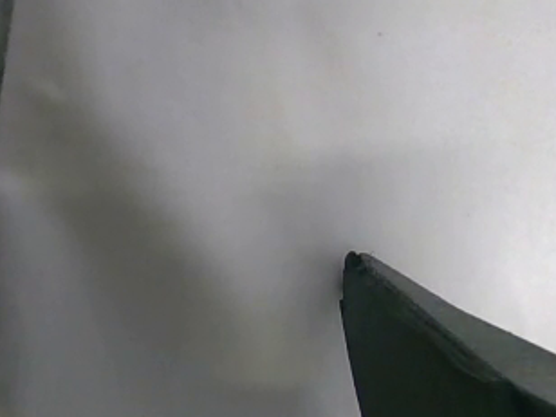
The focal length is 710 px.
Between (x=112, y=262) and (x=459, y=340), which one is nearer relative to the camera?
(x=459, y=340)

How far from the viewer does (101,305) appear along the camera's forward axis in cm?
14.5

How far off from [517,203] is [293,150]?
2.45 inches

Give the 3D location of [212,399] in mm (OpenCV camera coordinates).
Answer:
(-15, 42, 156)

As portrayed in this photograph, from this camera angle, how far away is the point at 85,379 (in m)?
0.147

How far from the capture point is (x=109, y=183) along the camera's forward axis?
139 mm

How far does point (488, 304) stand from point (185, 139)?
89mm

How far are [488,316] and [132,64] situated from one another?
0.108m

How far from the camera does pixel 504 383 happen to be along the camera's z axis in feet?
0.279

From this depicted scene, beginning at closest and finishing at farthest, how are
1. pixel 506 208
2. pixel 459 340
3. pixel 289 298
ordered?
pixel 459 340
pixel 289 298
pixel 506 208

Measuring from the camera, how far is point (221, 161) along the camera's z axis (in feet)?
0.479

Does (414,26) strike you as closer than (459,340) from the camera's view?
No

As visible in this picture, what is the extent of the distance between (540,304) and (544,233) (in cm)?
1.8

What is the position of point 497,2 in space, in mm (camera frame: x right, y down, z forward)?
(50, -48, 169)

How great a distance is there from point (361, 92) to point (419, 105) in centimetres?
1.5

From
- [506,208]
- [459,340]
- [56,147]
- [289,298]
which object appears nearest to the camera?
[459,340]

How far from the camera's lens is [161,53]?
139 mm

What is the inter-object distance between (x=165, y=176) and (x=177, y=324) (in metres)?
0.032

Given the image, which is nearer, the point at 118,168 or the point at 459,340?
the point at 459,340

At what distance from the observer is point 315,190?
15.6 centimetres

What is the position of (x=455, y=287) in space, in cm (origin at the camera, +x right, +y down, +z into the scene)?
(4.2, 1.9, 17.8)

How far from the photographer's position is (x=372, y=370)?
130mm

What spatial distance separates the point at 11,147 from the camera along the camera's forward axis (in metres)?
0.137
